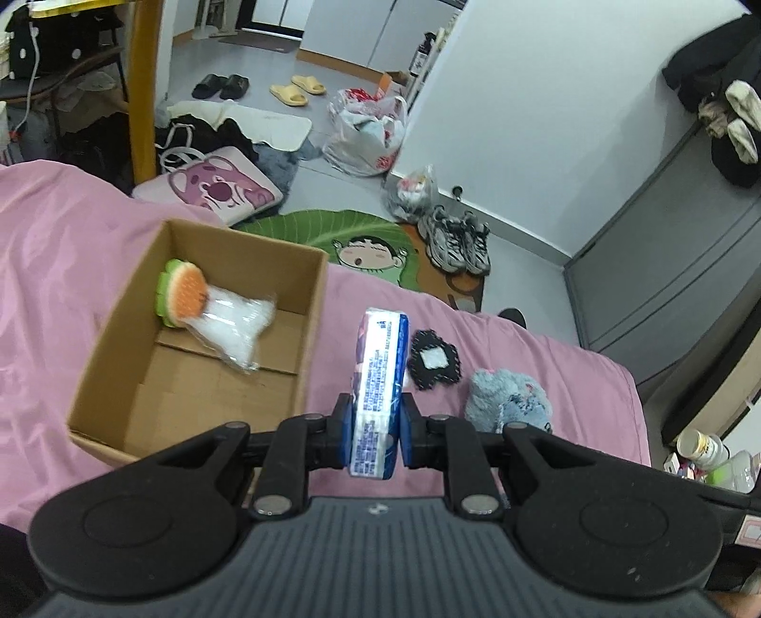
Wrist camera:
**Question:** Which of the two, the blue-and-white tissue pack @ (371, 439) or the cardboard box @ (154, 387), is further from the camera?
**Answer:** the cardboard box

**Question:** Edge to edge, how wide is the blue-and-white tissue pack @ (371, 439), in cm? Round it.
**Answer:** 2 cm

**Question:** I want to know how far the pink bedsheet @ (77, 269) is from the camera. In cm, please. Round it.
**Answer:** 29 cm

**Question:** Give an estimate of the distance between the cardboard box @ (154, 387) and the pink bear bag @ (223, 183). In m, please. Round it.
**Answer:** 0.84 m

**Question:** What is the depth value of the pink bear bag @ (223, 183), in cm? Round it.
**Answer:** 93 cm

